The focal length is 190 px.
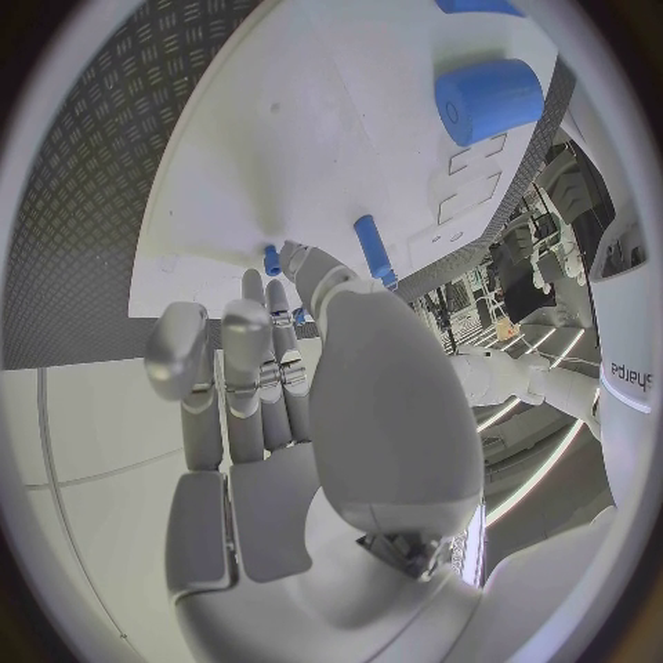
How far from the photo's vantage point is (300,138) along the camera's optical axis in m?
0.07

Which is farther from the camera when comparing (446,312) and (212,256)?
(446,312)

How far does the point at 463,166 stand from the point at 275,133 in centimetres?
14.0

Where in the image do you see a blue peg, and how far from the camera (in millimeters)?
(375, 249), 126 millimeters

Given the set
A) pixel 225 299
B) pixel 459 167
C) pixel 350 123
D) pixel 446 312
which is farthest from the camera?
pixel 446 312

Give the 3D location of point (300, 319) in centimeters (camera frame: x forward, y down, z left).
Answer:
(29.6, -1.3, 4.0)

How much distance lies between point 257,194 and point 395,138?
0.272 feet

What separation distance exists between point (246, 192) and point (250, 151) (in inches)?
0.85

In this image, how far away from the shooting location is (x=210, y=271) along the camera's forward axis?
131mm

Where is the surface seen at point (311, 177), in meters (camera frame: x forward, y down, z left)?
(0.093, -0.070, 0.008)

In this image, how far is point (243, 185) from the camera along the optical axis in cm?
8.2

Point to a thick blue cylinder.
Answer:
(486, 97)

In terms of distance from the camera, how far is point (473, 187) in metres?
0.12

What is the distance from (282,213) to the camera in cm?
11.1

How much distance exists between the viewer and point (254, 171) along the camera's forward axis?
78 millimetres

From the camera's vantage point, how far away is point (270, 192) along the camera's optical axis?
0.305 ft

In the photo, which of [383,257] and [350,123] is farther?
[383,257]

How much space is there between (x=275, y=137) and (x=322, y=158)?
0.03 m

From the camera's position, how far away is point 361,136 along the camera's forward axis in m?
0.08
